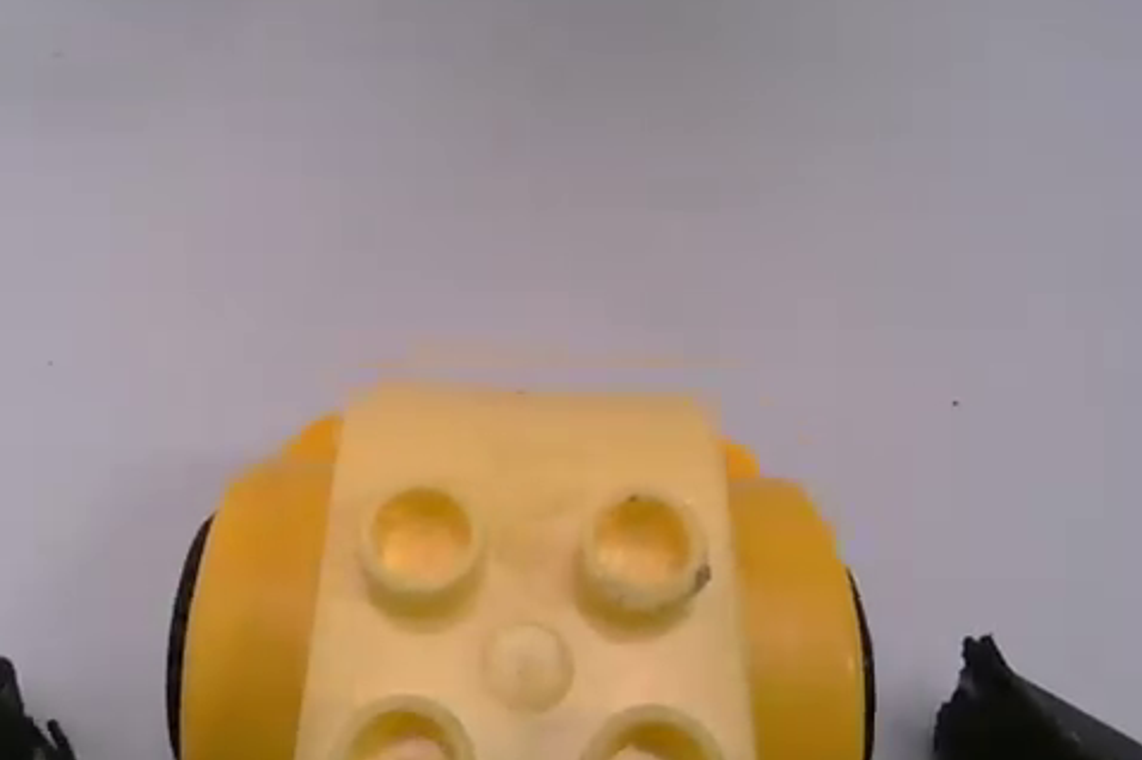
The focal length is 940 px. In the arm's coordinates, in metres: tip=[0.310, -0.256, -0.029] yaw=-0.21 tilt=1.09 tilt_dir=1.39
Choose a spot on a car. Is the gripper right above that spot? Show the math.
Car: at (526, 667)
Going straight down, the gripper lands at: (479, 715)
Error right in the picture ≈ 0.005 m
Error up in the picture ≈ -0.006 m, after correcting for the viewing angle (in raw pixels, the point is above the landing spot)
Picture right, in the arm's axes = (cos(yaw), sin(yaw)) = (cos(-0.21), sin(-0.21)) = (0.978, -0.208)
Picture up, in the arm's axes = (-sin(yaw), cos(yaw)) = (0.208, 0.978)
Move = error right · picture right + error up · picture up = 0.005 · (0.978, -0.208) + (-0.006) · (0.208, 0.978) = (0.004, -0.007) m
New position = tip + move = (0.310, -0.256) + (0.004, -0.007) = (0.314, -0.263) m
Length of the move = √(0.004² + (-0.007)²) = 0.008 m
Lined up (within 0.02 m)? 0.008 < 0.02, so yes
